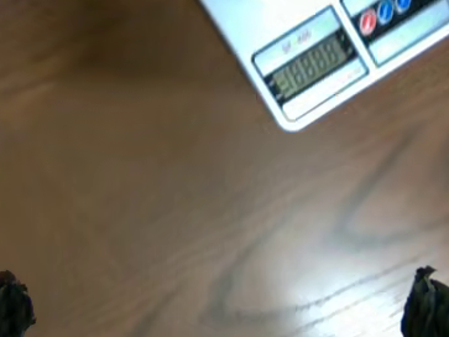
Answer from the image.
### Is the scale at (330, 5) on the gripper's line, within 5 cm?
No.

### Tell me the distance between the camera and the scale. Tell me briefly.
That's 28 cm.

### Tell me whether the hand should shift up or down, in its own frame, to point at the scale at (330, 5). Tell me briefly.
You'd move up.

